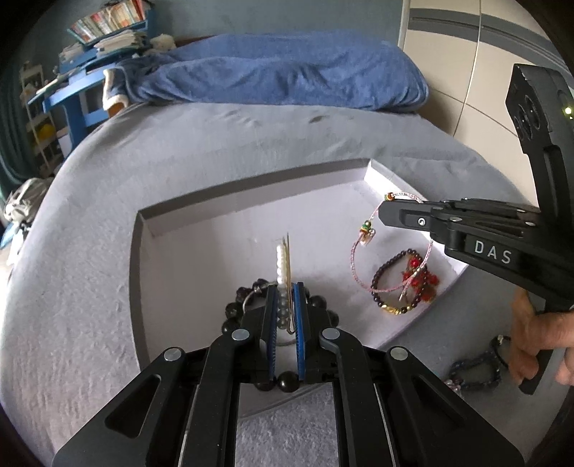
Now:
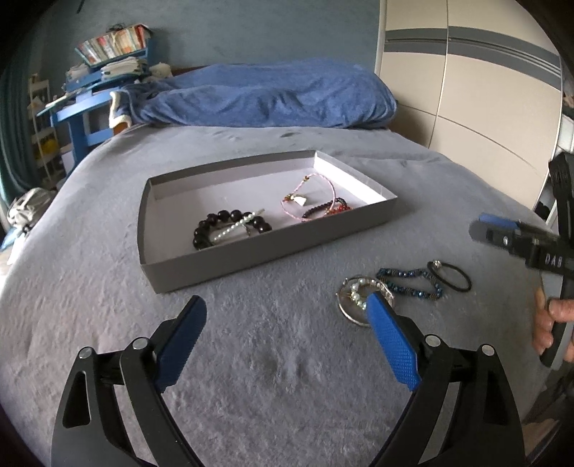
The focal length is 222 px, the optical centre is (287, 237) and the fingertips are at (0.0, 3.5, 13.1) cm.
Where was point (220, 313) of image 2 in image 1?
[283, 454]
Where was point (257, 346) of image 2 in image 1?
out of view
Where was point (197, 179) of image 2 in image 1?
[211, 205]
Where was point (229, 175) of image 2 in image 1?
[257, 196]
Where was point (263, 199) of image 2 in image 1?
[311, 245]
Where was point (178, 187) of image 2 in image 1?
[184, 218]
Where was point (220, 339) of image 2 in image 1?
out of view
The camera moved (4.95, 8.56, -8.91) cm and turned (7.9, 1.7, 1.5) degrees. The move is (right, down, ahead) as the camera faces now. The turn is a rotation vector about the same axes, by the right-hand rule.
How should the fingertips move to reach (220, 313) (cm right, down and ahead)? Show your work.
In image 1: (283, 454)
Lens distortion: too large to triangulate
Depth ~ 15.6 cm
Right of the camera ~ -5.1 cm
Down from the camera ~ 5.7 cm
From the fingertips = (right, down, depth) - fingertips = (-5.1, 5.7, 15.6) - (0.0, 3.5, 13.1) = (-5.1, 2.2, 2.5) cm
Between the fingers? no
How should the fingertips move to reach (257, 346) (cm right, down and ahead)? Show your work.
In image 1: out of view, so can't triangulate
Depth ~ 13.7 cm
Right of the camera ~ -2.0 cm
Down from the camera ~ 7.5 cm
From the fingertips = (right, down, depth) - fingertips = (-2.0, 7.5, 13.7) - (0.0, 3.5, 13.1) = (-2.0, 4.0, 0.6) cm
Between the fingers? no
